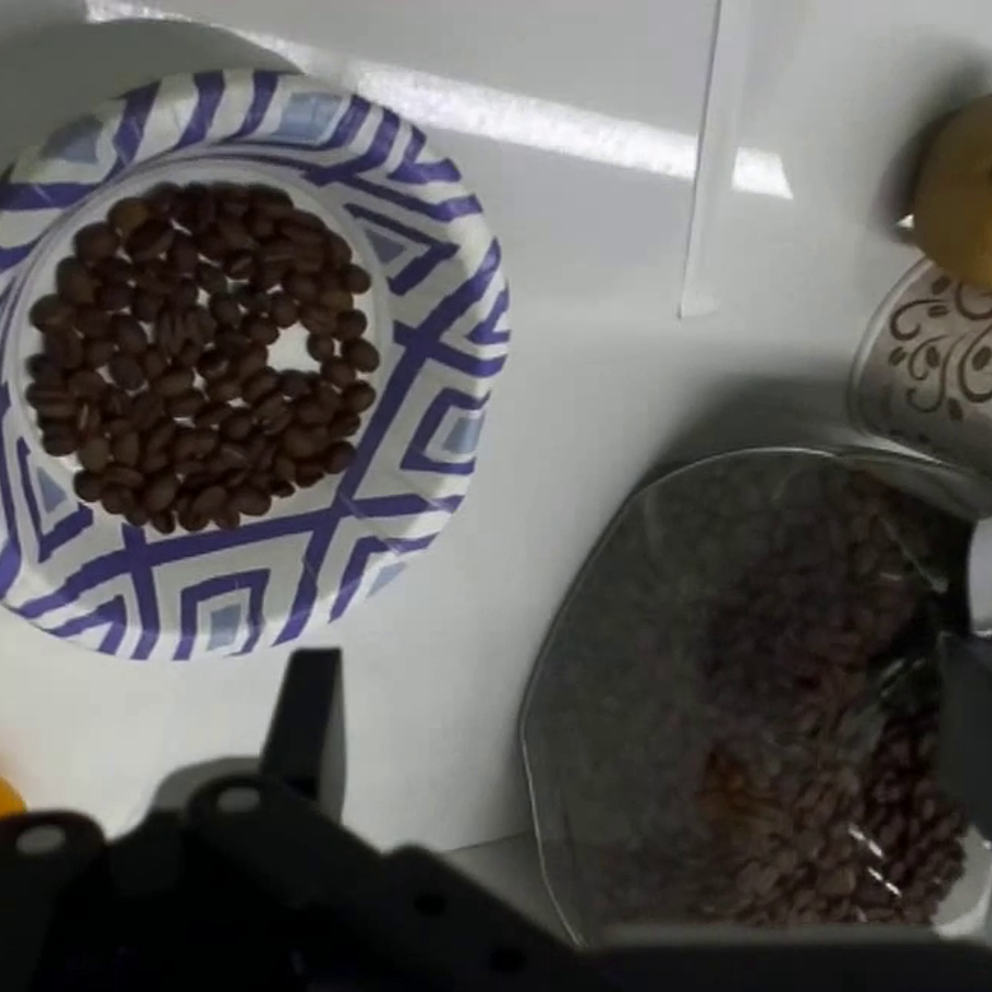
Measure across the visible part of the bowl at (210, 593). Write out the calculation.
Real span ≈ 14.6 cm
Edges: (96, 650), (331, 86)
Span in the image = √((331 - 96)² + (650 - 86)²) = 611 px
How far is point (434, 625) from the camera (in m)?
0.39
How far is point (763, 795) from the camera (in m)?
0.35
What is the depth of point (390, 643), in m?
0.39
